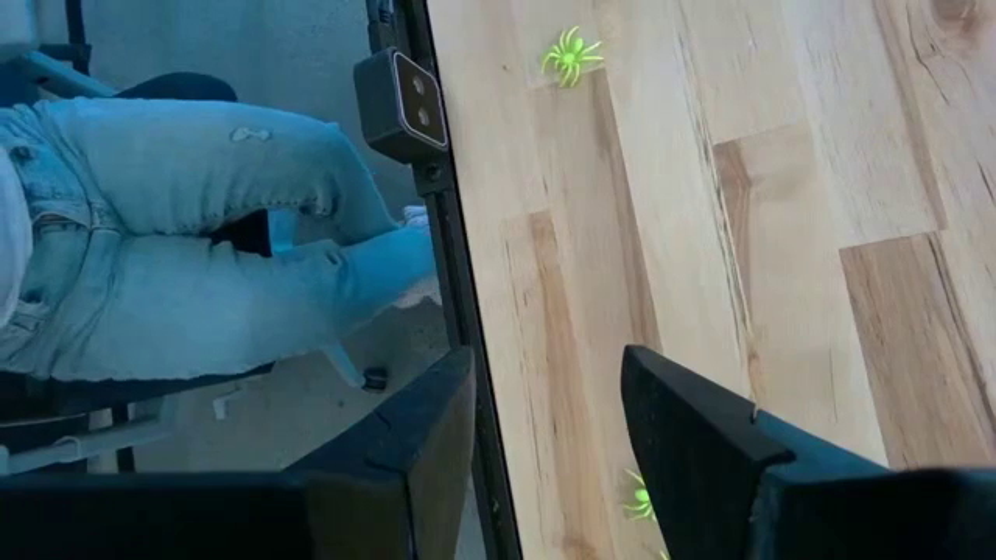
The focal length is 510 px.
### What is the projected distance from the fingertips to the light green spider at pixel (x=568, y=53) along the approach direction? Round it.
~21 centimeters

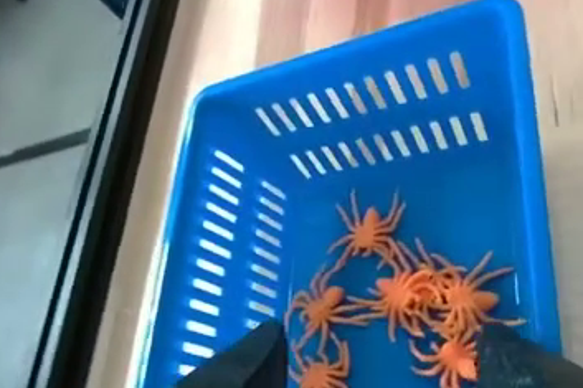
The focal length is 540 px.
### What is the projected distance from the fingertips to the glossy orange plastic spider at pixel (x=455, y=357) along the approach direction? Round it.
~5 centimeters

